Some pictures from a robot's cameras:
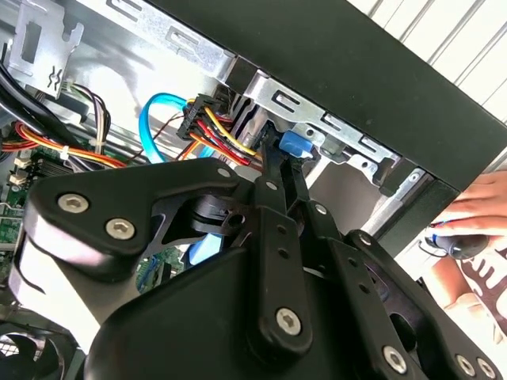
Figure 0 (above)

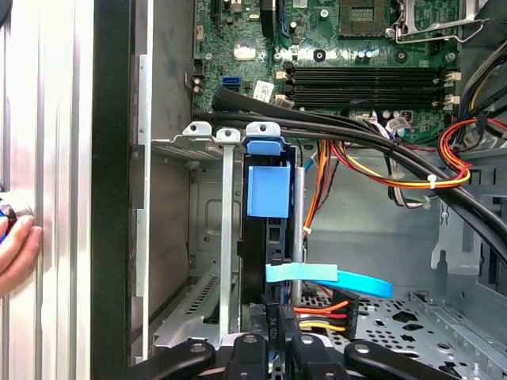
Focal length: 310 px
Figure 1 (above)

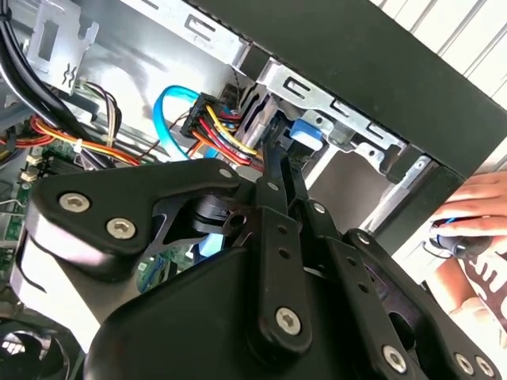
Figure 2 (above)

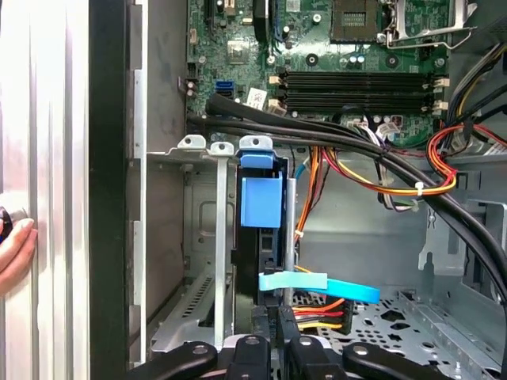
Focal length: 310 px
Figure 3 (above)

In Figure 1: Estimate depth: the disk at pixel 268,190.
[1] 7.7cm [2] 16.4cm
[2]
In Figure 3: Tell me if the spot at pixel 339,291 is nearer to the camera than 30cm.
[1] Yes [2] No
[1]
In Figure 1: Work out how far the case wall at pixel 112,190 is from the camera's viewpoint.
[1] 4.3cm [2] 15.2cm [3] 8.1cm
[2]
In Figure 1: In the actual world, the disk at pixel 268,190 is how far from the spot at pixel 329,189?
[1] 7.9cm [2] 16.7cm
[2]
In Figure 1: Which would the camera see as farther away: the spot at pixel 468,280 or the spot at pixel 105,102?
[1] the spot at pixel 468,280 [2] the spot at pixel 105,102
[1]
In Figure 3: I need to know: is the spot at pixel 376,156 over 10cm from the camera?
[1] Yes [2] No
[1]
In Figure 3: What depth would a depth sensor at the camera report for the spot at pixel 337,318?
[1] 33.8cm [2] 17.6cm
[2]
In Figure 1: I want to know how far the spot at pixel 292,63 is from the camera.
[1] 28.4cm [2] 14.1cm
[1]
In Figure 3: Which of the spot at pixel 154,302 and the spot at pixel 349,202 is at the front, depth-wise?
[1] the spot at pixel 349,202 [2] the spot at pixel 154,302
[2]
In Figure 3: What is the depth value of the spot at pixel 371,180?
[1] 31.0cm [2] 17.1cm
[1]
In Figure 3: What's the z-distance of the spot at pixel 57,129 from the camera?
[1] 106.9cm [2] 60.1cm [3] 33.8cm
[3]
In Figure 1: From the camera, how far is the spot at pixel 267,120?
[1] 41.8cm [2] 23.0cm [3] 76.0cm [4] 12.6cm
[2]
